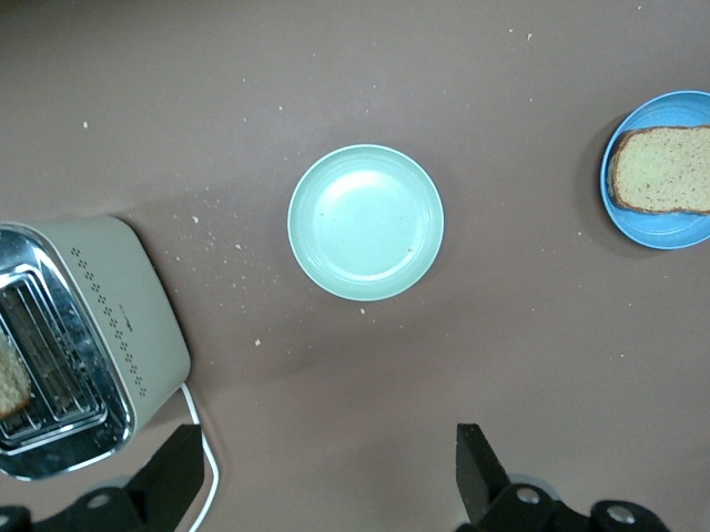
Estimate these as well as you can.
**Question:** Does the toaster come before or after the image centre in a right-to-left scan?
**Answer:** after

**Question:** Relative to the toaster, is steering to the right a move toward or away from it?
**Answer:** away from

